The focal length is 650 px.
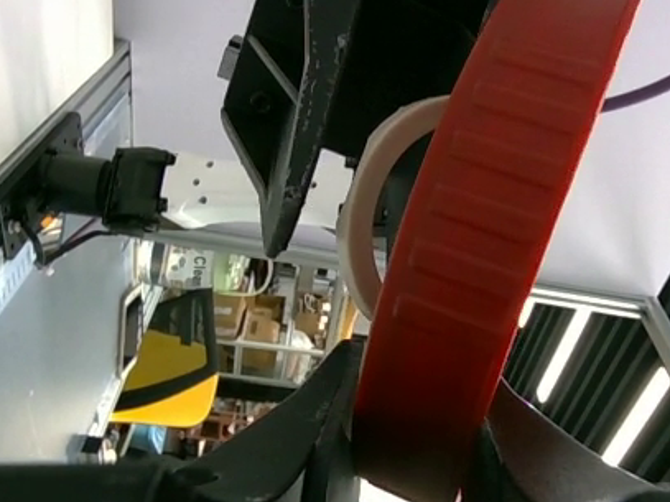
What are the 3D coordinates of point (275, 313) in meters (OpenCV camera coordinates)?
(-0.432, 0.471, 4.874)

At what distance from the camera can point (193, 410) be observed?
2165mm

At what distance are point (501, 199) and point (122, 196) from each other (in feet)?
1.99

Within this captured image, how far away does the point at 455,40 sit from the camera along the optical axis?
0.583 feet

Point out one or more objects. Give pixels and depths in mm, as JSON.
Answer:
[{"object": "red round lid", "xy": [499, 190], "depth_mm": 94}]

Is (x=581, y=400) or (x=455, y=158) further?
(x=581, y=400)

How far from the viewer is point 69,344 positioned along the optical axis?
33.93 inches

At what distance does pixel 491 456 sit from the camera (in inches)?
3.12

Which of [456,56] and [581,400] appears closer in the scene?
[456,56]

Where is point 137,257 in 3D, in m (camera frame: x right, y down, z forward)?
(-0.329, 0.012, 1.118)

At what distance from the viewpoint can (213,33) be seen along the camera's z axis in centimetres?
90.4

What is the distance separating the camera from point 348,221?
0.444 feet

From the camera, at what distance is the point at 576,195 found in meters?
1.00

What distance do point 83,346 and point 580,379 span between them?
3.40m

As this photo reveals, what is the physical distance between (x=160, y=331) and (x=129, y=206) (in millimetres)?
1269

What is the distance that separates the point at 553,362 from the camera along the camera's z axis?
154.18 inches

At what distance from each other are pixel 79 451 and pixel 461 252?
100.7cm

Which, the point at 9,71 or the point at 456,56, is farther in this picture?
the point at 9,71
